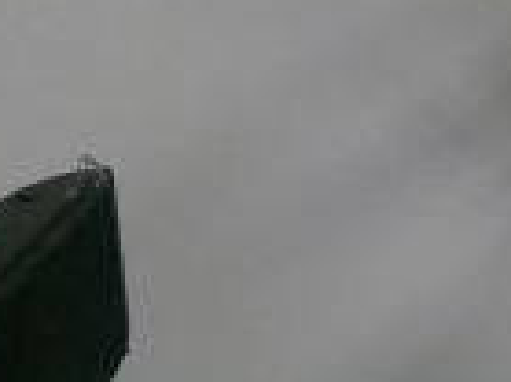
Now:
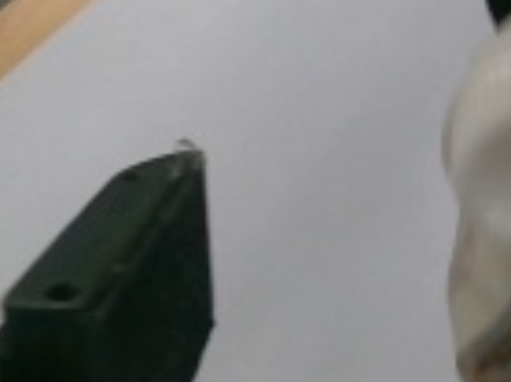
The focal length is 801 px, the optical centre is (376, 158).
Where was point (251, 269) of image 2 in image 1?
out of view
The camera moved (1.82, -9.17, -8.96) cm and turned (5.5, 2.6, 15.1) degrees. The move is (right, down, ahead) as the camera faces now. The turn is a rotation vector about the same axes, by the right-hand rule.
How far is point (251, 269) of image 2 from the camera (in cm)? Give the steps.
Match in image 1: out of view, so can't triangulate
Depth: about 33.4 cm
